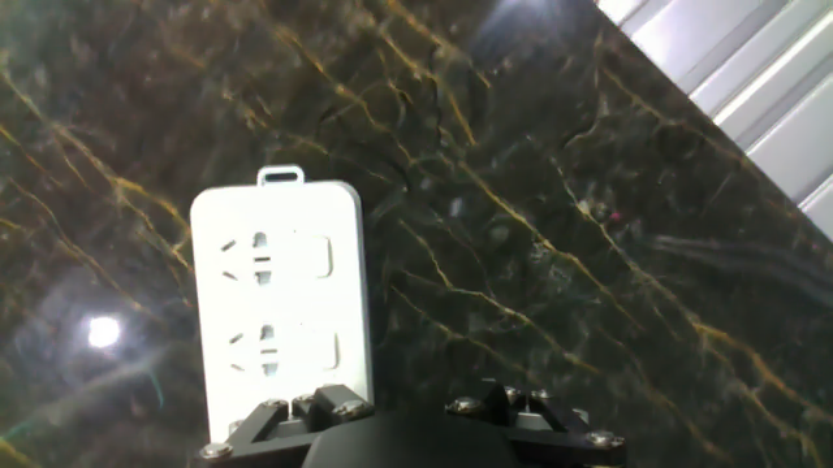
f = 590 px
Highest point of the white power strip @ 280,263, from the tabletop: 3.0 cm
